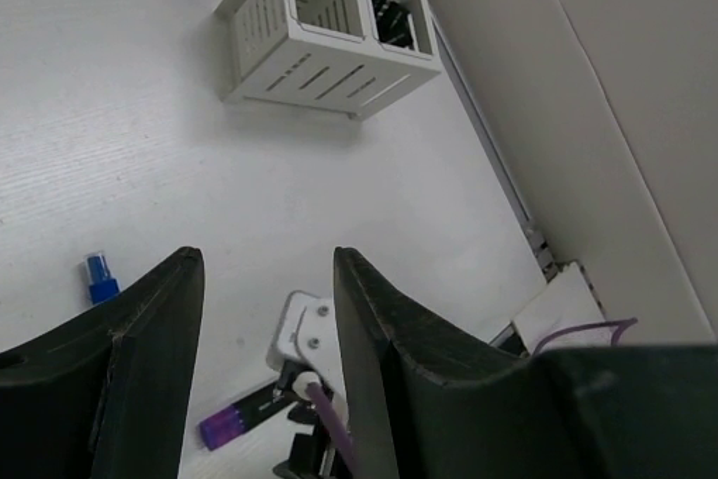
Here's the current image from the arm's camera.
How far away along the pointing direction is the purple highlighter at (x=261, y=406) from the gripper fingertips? 7.8 centimeters
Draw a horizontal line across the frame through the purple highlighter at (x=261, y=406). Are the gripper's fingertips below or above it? Above
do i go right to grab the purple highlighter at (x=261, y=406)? No
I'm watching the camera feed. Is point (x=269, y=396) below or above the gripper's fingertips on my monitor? Below
